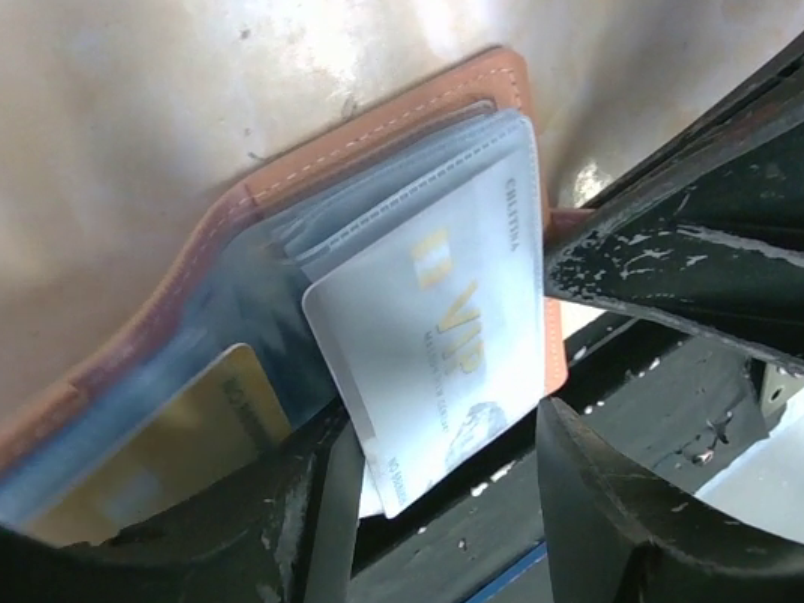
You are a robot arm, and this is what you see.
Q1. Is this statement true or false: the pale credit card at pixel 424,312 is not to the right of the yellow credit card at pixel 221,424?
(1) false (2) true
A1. (1) false

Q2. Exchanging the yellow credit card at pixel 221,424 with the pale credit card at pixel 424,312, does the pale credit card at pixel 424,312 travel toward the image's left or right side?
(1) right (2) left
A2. (2) left

